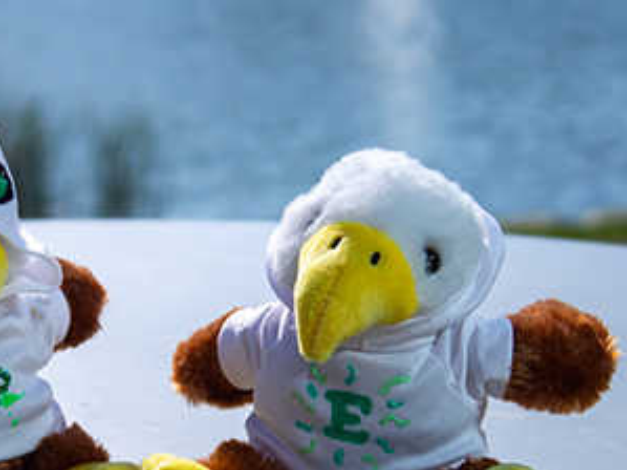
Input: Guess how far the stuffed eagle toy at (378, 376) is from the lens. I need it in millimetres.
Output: 753 mm
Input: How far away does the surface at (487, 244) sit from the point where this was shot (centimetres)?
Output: 75.5 cm
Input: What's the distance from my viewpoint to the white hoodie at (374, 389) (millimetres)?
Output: 755 mm
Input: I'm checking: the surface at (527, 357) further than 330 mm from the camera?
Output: yes
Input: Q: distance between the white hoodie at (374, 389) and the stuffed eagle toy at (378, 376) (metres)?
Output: 0.006 m
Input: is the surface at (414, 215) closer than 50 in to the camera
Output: yes
